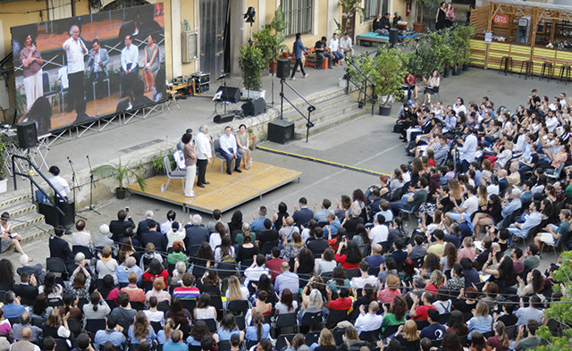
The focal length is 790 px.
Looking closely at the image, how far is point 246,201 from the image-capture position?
16.6 m

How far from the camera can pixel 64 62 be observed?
17484 millimetres

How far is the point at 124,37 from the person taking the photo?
18.8m

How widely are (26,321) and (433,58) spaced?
1825cm

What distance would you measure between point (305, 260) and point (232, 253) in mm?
1252

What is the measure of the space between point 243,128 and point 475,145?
16.9 ft

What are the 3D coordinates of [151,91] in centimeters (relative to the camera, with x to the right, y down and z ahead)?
(-342, -214, 2002)

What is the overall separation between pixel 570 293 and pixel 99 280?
631cm

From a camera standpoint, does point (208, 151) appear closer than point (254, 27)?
Yes

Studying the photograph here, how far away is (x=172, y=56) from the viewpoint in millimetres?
21484

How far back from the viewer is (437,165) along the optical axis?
1766 centimetres

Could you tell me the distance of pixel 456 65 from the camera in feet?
90.1

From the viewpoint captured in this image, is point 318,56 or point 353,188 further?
point 318,56

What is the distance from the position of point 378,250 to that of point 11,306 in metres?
5.13

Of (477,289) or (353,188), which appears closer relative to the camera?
(477,289)

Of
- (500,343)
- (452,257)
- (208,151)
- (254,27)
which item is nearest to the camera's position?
(500,343)

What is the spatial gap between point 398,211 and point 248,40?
34.2ft

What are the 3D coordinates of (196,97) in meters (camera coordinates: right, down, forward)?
(-2.50, -2.16, 21.89)

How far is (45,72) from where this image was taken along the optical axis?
17062 millimetres

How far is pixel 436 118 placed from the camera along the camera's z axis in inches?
763

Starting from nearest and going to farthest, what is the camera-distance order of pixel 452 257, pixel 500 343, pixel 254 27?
pixel 500 343 → pixel 452 257 → pixel 254 27

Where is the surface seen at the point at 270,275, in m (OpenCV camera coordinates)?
(-0.22, 1.43, 11.26)

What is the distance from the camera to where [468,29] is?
88.4 feet
